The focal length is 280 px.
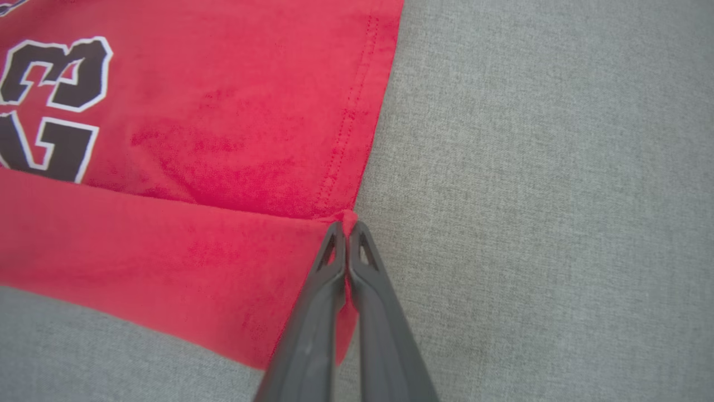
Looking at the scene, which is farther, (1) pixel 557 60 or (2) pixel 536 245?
(1) pixel 557 60

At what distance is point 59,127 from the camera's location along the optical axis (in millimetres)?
130

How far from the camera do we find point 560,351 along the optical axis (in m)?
0.125

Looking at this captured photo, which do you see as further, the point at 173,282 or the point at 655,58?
the point at 655,58

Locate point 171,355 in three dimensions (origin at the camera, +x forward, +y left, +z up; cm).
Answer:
(12.2, 8.5, -7.2)

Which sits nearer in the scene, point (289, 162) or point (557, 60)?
point (289, 162)

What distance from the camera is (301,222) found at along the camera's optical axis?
0.394 ft

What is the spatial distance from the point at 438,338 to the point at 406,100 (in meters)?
0.119

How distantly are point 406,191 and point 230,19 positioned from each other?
13.3cm

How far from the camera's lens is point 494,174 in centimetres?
14.0

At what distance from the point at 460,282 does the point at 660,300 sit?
10.5 cm

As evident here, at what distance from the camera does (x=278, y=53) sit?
0.143 metres

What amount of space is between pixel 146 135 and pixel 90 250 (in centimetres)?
5.9

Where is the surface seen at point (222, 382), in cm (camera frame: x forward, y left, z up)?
(12.0, 6.1, -8.2)

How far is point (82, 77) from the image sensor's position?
0.434ft

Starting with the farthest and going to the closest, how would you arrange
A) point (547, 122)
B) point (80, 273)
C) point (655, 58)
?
point (655, 58) → point (547, 122) → point (80, 273)

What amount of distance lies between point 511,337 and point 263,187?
0.136m

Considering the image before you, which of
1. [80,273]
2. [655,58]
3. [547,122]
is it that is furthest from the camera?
[655,58]

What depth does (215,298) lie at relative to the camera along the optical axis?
120mm

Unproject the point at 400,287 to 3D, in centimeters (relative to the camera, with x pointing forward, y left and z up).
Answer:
(12.8, -2.0, -4.1)

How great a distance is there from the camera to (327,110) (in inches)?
5.43

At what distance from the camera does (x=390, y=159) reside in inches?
5.47

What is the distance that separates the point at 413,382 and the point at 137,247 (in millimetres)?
130
